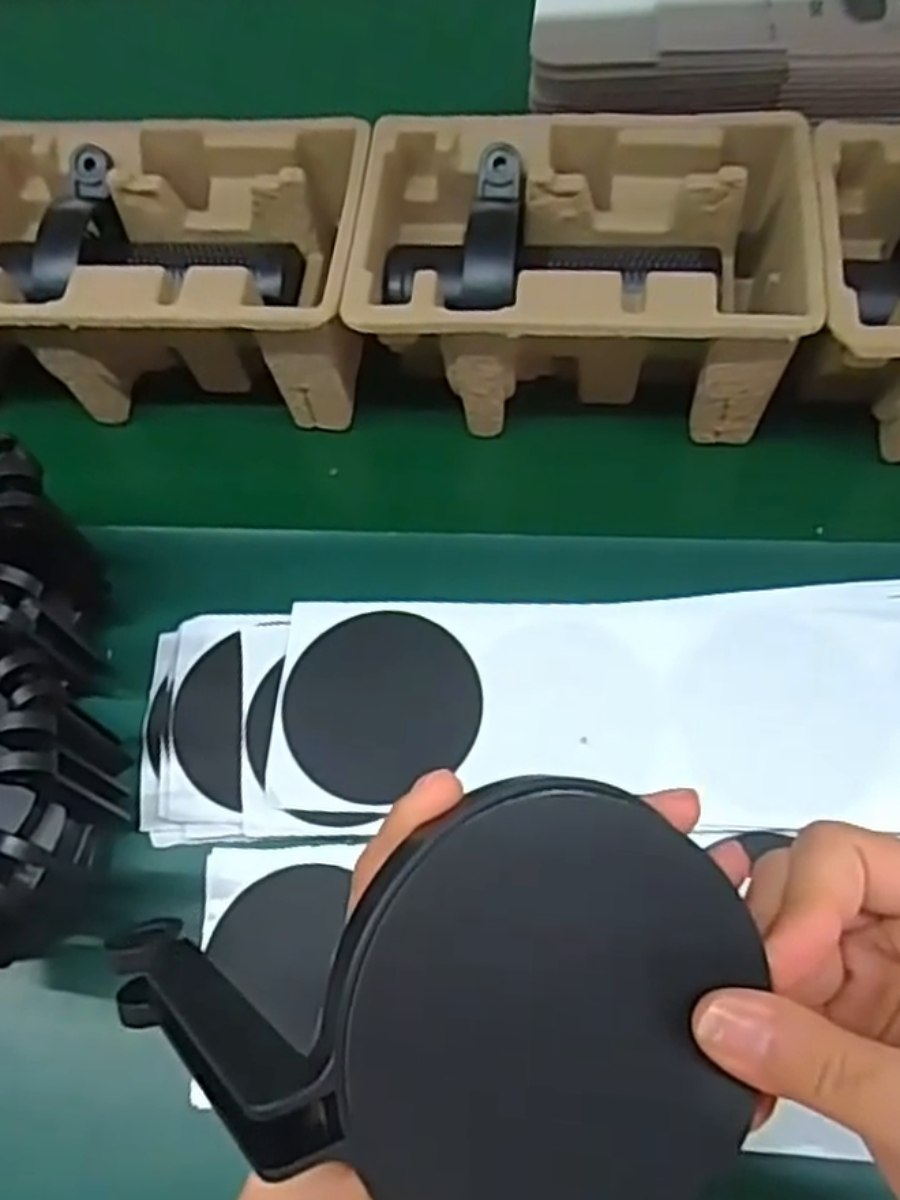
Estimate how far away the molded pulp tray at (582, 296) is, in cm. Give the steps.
Edges: (341, 293), (826, 293)
Actual span ≈ 26.1 cm
Apparent span = 826 - 341 = 485 px
Focal length ≈ 940 px
Distance from the camera = focal length · actual span / apparent span = 940 · 26.1 / 485 = 50.6 cm
